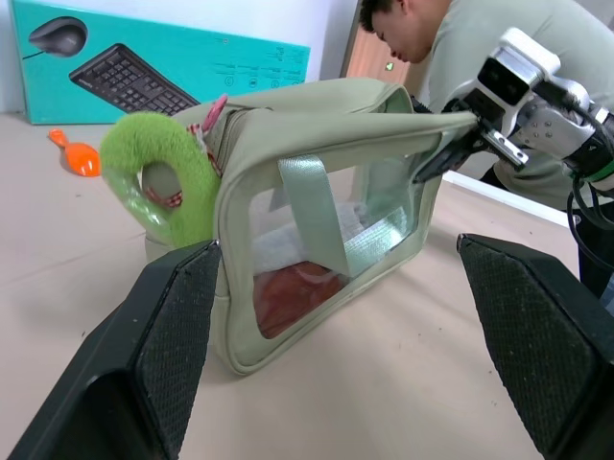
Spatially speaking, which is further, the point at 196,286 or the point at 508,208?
the point at 508,208

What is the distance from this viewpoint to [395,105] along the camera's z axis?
314 mm

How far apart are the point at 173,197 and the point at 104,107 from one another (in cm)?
46.6

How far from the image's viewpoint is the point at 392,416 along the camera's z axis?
0.783ft

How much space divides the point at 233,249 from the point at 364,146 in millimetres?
95

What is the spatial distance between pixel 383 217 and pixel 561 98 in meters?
0.19

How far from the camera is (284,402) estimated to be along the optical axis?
231 mm

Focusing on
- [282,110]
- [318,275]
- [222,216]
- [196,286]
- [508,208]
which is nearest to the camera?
[196,286]

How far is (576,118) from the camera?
0.33m

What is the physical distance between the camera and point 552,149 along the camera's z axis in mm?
353

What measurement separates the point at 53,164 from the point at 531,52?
0.51 meters

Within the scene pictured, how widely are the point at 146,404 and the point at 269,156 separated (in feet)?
0.44

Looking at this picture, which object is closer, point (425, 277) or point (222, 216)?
point (222, 216)

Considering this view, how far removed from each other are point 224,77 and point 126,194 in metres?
0.56

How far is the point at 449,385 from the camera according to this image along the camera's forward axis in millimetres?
272

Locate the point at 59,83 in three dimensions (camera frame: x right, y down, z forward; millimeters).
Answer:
(-344, -207, 518)

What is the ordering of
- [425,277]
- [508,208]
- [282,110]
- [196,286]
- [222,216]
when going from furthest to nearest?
[508,208] > [425,277] > [282,110] > [222,216] > [196,286]

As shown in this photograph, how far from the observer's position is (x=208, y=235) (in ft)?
0.65

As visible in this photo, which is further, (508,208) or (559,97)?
(508,208)

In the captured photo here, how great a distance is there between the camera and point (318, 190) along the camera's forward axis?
0.20 meters

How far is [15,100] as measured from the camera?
1.765 ft

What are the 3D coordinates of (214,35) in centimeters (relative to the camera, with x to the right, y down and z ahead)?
(-15.8, -33.9, 64.4)

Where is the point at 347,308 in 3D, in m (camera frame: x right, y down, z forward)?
(0.036, 0.067, 0.328)
